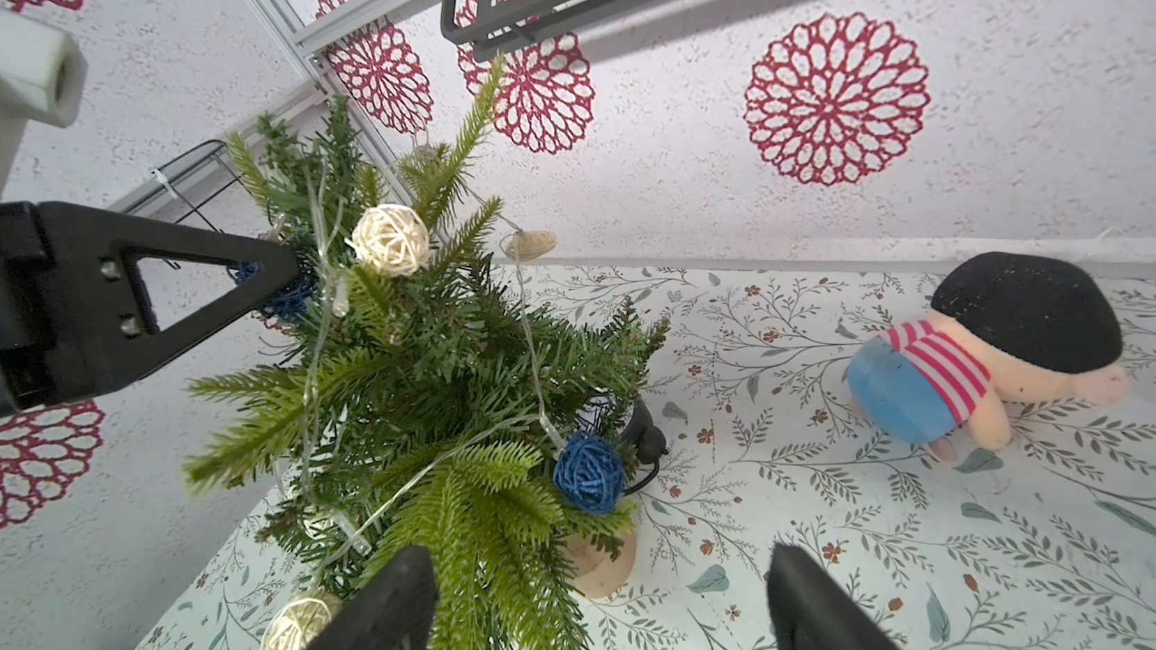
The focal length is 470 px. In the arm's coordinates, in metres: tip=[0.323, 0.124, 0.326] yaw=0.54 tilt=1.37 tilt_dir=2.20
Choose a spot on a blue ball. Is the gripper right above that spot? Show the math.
Blue ball: at (588, 472)
Going straight down, the gripper lands: below the image
Gap right in the image ≈ -0.035 m
Gap up in the image ≈ 0.070 m
Image right, in the arm's axes = (cos(yaw), sin(yaw)) = (cos(0.54), sin(0.54)) = (0.858, 0.514)
Image up, in the arm's axes = (-sin(yaw), cos(yaw)) = (-0.514, 0.858)
Move = gap right · image right + gap up · image up = -0.035 · (0.858, 0.514) + 0.070 · (-0.514, 0.858) = (-0.066, 0.042) m
Target = tip + move = (0.323, 0.124) + (-0.066, 0.042) = (0.257, 0.166) m
Distance to move = √((-0.066)² + 0.042²) = 0.078 m
Lined up (within 0.02 m)? 0.078 ≥ 0.02, so no
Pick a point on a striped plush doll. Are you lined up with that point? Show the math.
Striped plush doll: at (987, 362)
Going straight down, the gripper lands: below the image
Gap right in the image ≈ 0.202 m
Gap up in the image ≈ 0.204 m
Image right, in the arm's axes = (cos(yaw), sin(yaw)) = (cos(0.54), sin(0.54)) = (0.858, 0.514)
Image up, in the arm's axes = (-sin(yaw), cos(yaw)) = (-0.514, 0.858)
Move = gap right · image right + gap up · image up = 0.202 · (0.858, 0.514) + 0.204 · (-0.514, 0.858) = (0.068, 0.279) m
Target = tip + move = (0.323, 0.124) + (0.068, 0.279) = (0.391, 0.403) m
Distance to move = √(0.068² + 0.279²) = 0.287 m
Lined up (within 0.02 m)? 0.287 ≥ 0.02, so no
